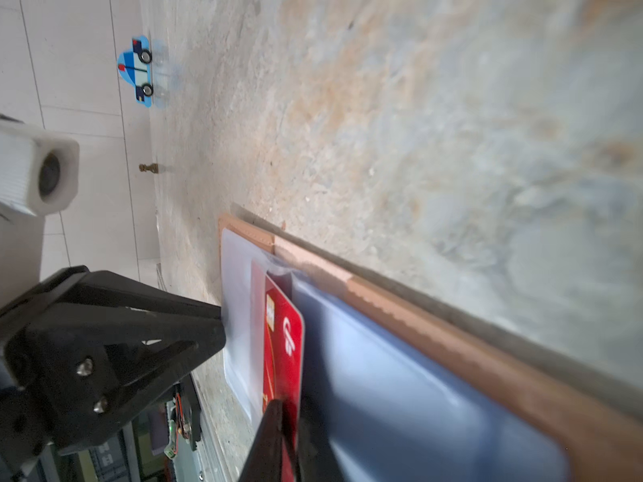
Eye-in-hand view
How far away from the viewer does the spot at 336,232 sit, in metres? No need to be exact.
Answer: 0.08 m.
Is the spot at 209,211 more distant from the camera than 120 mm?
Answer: Yes.
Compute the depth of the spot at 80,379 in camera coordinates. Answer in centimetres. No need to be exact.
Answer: 11 cm.
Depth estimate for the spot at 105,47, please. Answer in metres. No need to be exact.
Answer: 0.47 m.
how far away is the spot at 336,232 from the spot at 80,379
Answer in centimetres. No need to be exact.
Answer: 14 cm.
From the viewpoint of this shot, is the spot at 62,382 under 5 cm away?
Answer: No.
